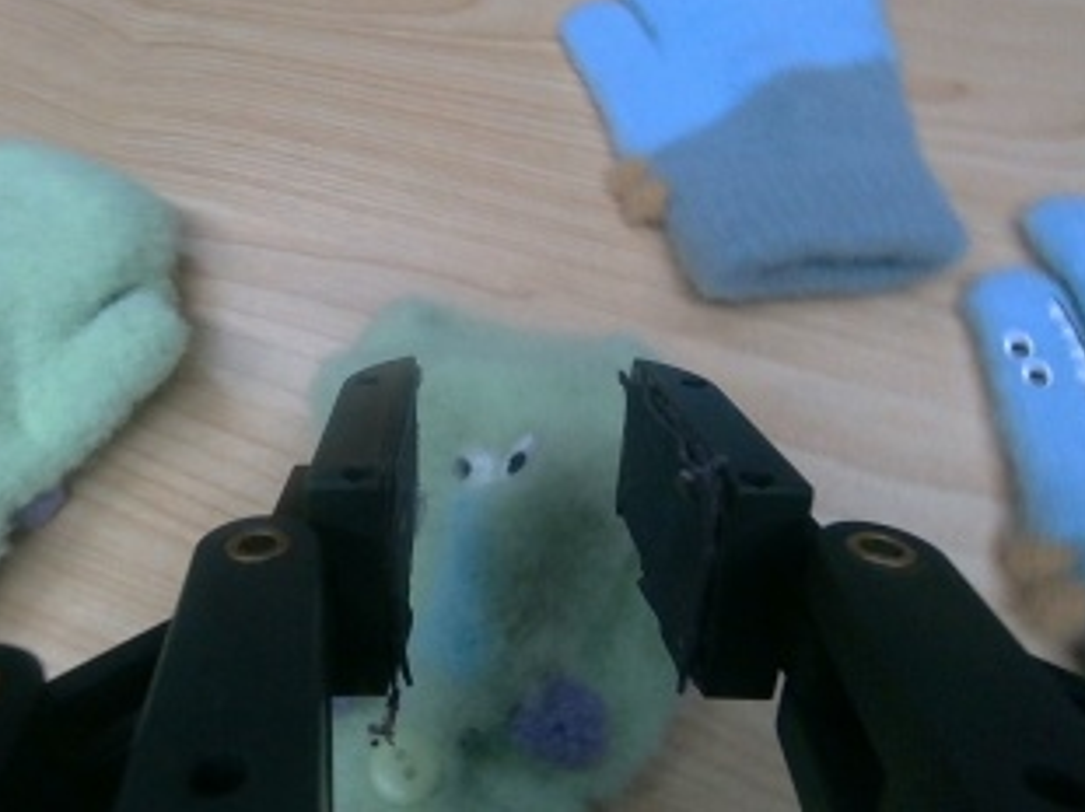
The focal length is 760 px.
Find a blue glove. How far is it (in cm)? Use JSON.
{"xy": [733, 64], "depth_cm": 19.0}
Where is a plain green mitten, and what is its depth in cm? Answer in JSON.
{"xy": [12, 337], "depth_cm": 15.2}
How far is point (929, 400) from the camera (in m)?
0.16
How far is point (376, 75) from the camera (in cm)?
21.2
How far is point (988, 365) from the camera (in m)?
0.16
